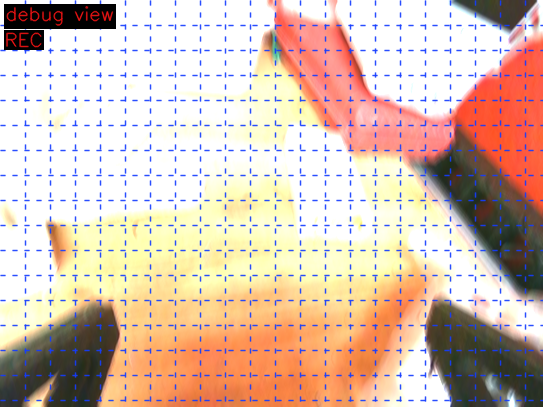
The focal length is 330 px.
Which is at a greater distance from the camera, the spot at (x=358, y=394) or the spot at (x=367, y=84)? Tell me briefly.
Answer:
The spot at (x=367, y=84) is further.
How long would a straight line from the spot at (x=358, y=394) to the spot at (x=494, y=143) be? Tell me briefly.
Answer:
Roughly 29.3 centimeters.
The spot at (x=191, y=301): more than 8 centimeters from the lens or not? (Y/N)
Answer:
Y
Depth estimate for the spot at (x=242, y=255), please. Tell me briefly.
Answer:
Roughly 19.9 centimeters.
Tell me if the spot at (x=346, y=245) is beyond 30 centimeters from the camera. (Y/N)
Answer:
N
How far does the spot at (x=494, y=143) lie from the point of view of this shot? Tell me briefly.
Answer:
Around 32.9 centimeters.
